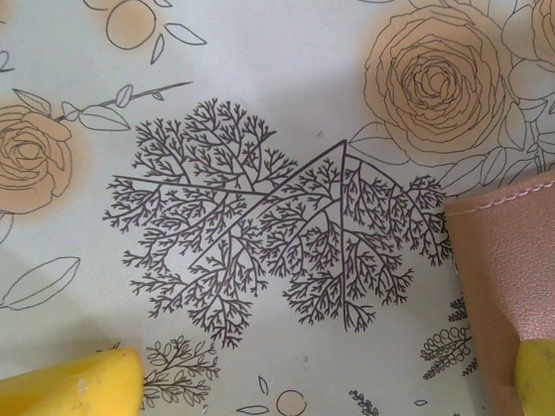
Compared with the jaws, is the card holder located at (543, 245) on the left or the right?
right
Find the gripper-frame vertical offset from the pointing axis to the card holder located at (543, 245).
up by 2.7 cm
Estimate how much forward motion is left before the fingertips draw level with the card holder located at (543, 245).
1.0 cm
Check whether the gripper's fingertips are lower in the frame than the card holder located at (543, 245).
yes
